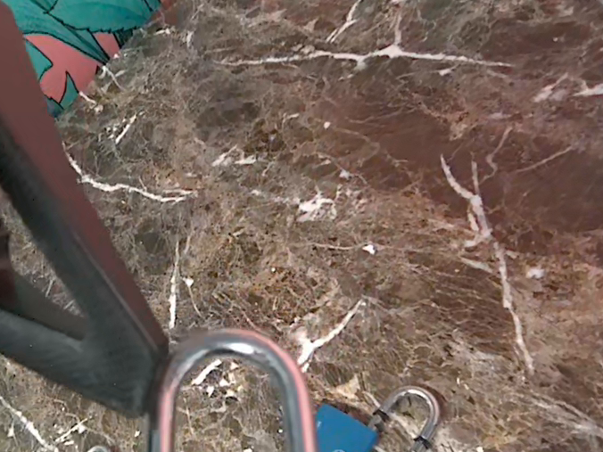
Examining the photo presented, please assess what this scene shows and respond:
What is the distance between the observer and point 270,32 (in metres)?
0.659

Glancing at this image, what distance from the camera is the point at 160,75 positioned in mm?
685

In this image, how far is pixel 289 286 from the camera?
452mm

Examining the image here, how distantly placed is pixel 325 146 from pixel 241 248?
10.9 centimetres

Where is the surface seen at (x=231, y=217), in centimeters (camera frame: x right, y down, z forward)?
(-6.3, -0.5, 51.2)

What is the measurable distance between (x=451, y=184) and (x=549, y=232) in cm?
7.2

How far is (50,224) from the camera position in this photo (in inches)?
3.51

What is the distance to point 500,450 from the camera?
1.135 feet

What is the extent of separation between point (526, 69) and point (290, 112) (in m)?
0.180

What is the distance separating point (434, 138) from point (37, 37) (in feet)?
1.664

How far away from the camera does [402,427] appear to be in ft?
1.202

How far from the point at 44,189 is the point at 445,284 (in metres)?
0.354

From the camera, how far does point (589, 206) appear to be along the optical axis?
0.426 meters

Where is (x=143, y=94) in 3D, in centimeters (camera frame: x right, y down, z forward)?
(-18.3, -13.8, 67.5)

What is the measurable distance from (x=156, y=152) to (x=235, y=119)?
3.36 inches

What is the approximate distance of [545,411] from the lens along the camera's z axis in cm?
35.3

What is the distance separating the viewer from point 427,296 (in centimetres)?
41.5

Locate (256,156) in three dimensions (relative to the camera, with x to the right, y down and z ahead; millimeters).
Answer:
(-46, -56, 551)
